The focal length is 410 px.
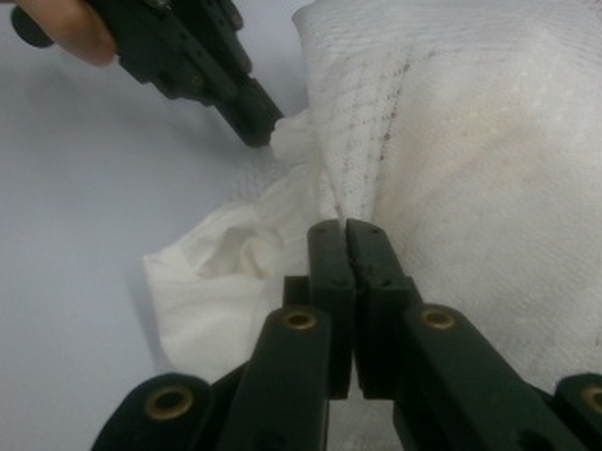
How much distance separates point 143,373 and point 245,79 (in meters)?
0.16

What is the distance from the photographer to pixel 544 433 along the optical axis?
4.8 centimetres

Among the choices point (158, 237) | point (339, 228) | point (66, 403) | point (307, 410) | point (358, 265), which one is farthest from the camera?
point (158, 237)

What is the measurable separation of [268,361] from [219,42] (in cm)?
19.4

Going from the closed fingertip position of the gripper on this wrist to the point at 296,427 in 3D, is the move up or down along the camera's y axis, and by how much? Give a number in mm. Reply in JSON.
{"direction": "down", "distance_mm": 18}

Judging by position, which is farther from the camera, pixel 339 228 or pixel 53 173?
pixel 53 173

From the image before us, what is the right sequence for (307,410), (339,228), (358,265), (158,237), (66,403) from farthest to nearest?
(158,237) > (66,403) > (339,228) > (358,265) > (307,410)

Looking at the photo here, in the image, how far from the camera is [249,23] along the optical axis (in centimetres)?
30.2

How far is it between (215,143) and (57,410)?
160 mm

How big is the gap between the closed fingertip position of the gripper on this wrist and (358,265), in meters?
0.02

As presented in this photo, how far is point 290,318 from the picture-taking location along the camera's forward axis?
0.07 meters

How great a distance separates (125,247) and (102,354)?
2.13 inches

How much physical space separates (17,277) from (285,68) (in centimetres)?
20.7

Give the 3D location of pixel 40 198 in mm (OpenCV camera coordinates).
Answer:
(-137, -14, 215)

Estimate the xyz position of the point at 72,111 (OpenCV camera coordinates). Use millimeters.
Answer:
(-135, -67, 240)

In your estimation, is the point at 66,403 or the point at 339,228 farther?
the point at 66,403

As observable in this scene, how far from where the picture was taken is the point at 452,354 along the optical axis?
62 mm

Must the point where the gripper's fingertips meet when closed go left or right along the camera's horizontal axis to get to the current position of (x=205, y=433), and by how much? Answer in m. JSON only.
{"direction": "left", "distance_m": 0.022}

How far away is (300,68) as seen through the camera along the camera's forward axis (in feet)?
0.96

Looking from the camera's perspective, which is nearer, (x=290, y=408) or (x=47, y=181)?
(x=290, y=408)

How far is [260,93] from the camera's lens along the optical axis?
0.23m

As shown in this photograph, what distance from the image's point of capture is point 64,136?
23.3 centimetres

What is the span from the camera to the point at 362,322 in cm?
8.1

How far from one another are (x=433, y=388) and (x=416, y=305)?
1.8 centimetres

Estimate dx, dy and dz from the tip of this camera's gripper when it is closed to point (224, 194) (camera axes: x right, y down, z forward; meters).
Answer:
(-0.054, -0.024, 0.125)

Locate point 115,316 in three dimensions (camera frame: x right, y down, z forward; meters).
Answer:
(-0.090, 0.044, 0.198)

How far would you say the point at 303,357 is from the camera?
0.201 ft
